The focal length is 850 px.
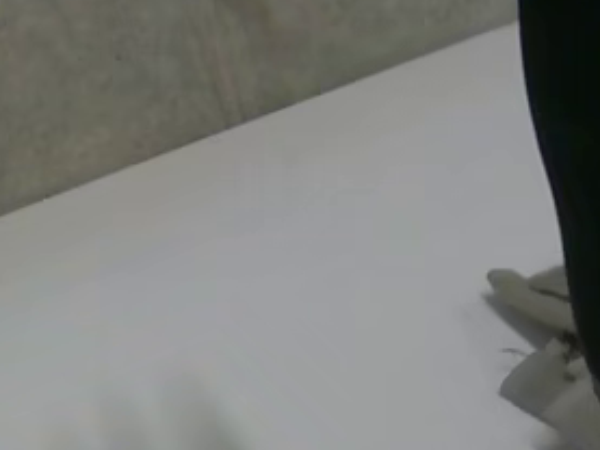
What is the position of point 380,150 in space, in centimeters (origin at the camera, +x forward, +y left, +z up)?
(58.0, -5.2, 4.9)

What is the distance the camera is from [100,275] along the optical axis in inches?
20.13

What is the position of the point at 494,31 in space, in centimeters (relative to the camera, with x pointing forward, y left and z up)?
(78.5, -17.1, 17.1)

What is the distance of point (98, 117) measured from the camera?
0.69m

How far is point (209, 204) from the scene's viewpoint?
57.2 centimetres

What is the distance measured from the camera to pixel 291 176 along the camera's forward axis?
1.898ft

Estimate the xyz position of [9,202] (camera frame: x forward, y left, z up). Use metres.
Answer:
(0.682, 0.239, 0.019)

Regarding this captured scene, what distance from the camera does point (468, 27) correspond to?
2.579ft

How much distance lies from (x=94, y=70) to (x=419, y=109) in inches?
10.16

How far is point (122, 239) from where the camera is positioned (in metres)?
0.56

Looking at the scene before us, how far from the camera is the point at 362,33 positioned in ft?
2.47

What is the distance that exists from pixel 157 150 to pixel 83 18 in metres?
0.12

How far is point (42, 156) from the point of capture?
68.3cm

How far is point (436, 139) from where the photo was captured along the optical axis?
56.8 centimetres
